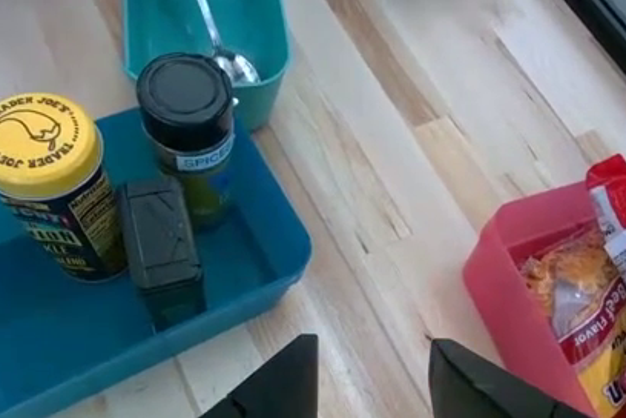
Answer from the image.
> To swap the yellow-lidded jar at <34, 132> and the black-lidded jar at <184, 92>, which way should someone at the camera slide the yellow-lidded jar at <34, 132>, left or right?
right
> Does moving the yellow-lidded jar at <34, 132> to the image centre require increasing its x-coordinate?
yes
